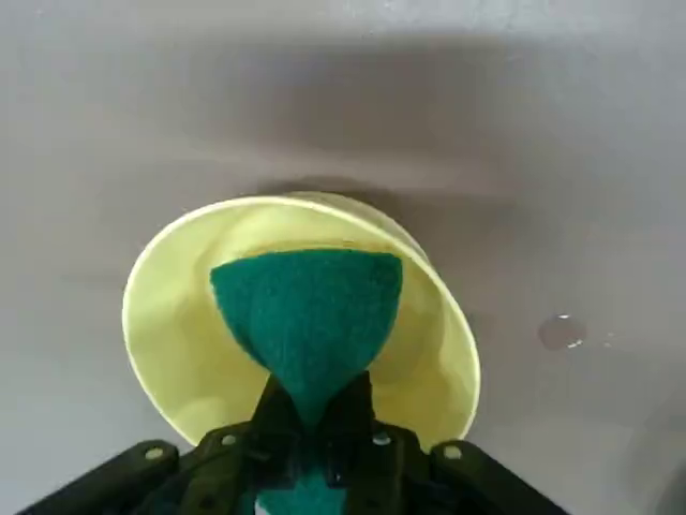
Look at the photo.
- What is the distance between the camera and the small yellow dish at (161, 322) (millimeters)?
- Somewhere near 150 mm.
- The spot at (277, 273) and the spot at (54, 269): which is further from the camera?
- Probably the spot at (54, 269).
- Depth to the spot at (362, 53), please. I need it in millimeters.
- Close to 132 mm.
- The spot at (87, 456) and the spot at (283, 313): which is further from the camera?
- It's the spot at (87, 456).
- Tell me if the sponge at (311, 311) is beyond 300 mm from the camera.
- No.
